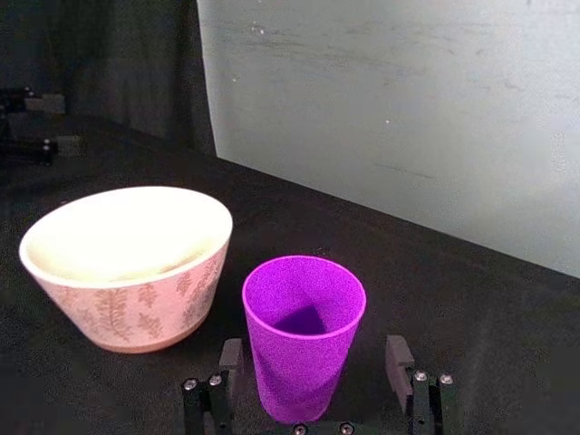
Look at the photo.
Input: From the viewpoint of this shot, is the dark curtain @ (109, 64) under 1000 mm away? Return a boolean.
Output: True
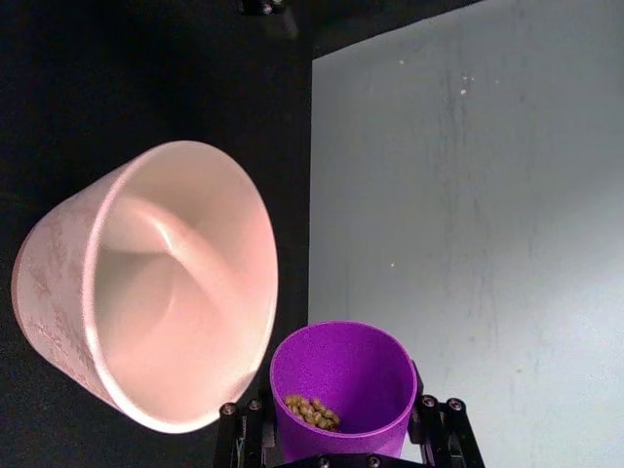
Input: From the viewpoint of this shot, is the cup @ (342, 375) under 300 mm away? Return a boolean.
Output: True
